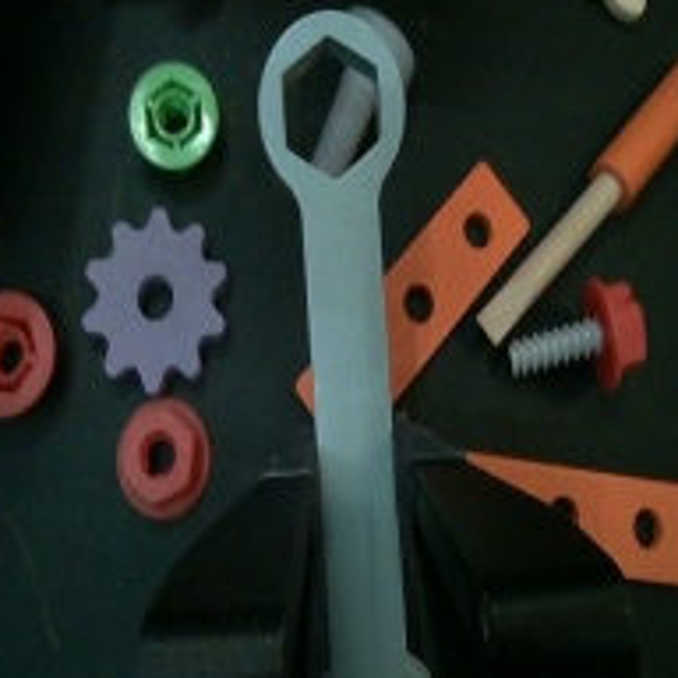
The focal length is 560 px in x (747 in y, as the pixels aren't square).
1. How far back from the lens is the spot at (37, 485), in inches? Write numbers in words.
six inches
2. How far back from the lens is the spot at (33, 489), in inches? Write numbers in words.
six inches
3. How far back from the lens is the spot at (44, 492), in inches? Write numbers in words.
six inches
